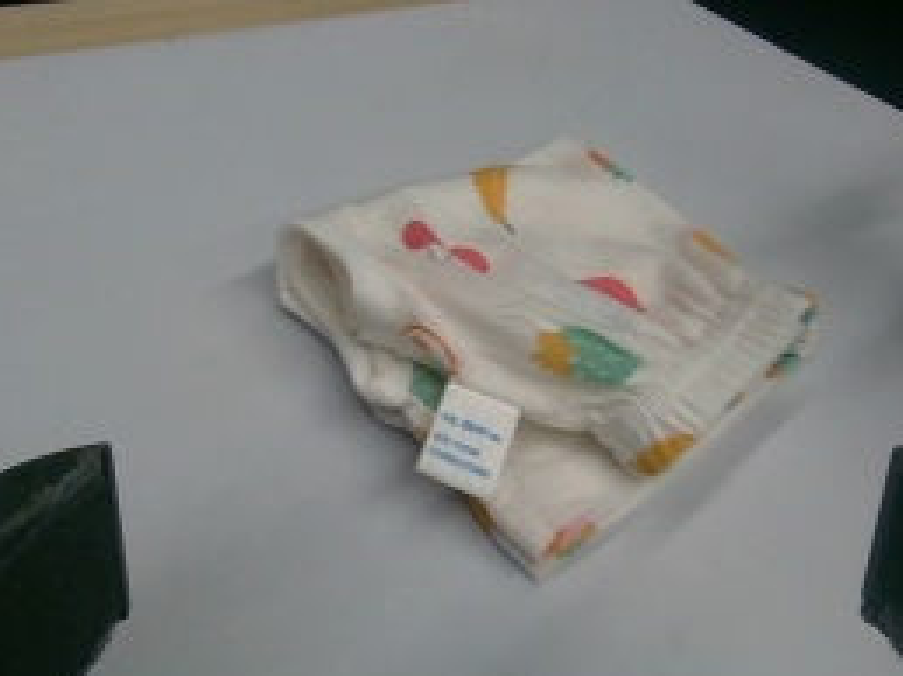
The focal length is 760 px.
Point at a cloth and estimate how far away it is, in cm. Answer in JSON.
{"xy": [418, 285], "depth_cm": 21.2}
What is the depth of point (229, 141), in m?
0.304
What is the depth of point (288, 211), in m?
0.279
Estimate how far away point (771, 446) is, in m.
0.244
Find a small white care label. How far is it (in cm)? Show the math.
Position in the image: (474, 422)
Opposite edges: (452, 484), (488, 396)
Size in pixels = sqrt((488 - 452)^2 + (484 - 396)^2) = 95 px
Physical size: about 2.5 cm
Distance = focal length * physical size / size in pixels = 760 * 2.5 / 95 = 20.0 cm
